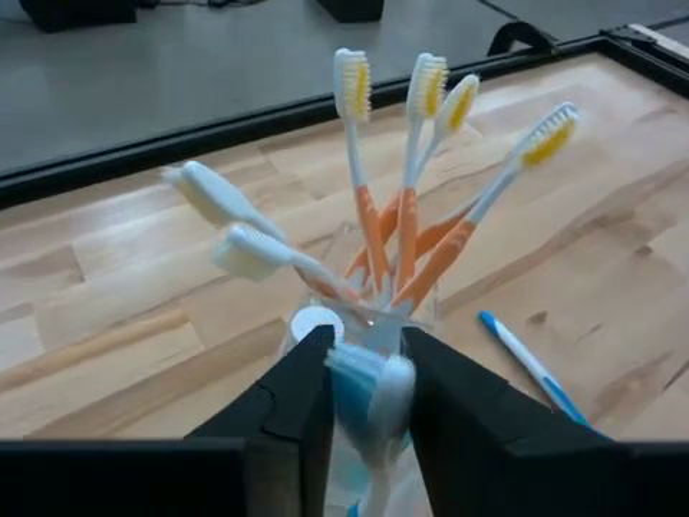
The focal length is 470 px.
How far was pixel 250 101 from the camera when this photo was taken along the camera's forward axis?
2022 millimetres

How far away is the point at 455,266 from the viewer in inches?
14.38

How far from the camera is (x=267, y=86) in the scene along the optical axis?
2120 mm

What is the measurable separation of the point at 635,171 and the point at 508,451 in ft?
1.744

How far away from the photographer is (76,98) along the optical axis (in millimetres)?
1885

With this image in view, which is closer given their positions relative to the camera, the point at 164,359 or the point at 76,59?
the point at 164,359

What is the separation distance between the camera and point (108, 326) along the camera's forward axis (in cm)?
28.6

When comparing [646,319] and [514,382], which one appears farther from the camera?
[646,319]

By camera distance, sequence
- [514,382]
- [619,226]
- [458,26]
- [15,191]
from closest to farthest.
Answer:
[514,382]
[15,191]
[619,226]
[458,26]

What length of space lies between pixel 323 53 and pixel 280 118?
7.096ft

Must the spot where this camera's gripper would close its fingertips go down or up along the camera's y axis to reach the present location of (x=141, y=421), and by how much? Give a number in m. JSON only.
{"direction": "down", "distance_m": 0.070}

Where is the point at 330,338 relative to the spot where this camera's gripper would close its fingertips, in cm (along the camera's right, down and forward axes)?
(-0.9, -0.3, -1.2)

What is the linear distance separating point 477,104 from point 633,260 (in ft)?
0.804

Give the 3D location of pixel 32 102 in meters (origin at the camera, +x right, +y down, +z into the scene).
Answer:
(-1.269, -0.632, 1.823)

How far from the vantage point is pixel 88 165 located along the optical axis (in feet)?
1.171

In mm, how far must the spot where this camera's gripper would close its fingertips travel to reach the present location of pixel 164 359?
207

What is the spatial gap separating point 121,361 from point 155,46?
2.389m

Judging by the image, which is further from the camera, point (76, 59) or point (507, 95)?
point (76, 59)

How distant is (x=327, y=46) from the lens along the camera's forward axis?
96.47 inches

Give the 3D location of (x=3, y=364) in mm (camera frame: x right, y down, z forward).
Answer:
(-198, 61, 259)

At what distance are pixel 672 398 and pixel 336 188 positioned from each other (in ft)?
0.943

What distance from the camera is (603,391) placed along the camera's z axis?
1.016 feet

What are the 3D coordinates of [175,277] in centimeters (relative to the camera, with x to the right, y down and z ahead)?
(-11.7, 1.4, 31.8)

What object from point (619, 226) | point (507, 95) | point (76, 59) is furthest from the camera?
point (76, 59)

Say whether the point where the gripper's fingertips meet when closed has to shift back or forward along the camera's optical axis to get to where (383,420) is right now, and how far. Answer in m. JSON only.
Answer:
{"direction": "back", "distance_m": 0.023}

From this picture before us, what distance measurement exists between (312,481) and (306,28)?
283.7 centimetres

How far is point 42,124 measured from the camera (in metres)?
1.746
